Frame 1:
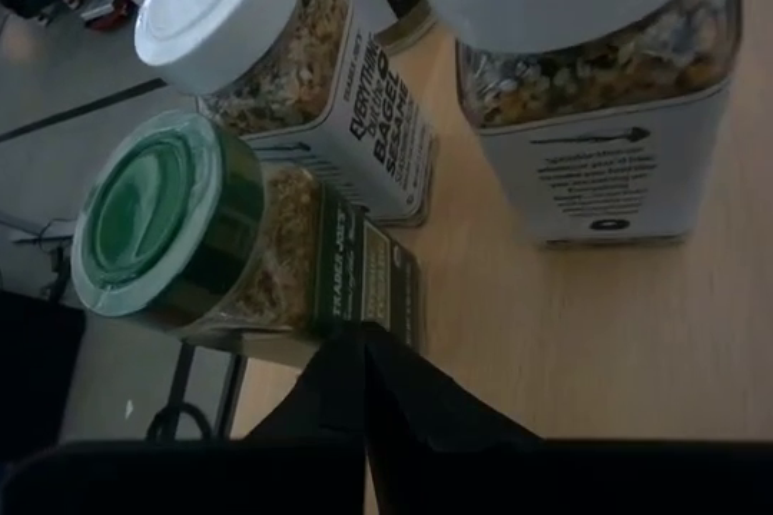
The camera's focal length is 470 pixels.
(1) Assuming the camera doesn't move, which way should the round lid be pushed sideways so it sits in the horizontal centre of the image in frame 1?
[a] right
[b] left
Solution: [a]
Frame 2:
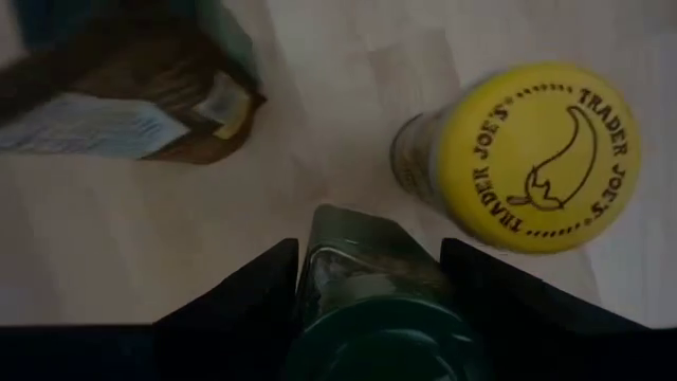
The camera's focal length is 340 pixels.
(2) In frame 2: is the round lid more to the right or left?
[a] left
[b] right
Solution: [b]
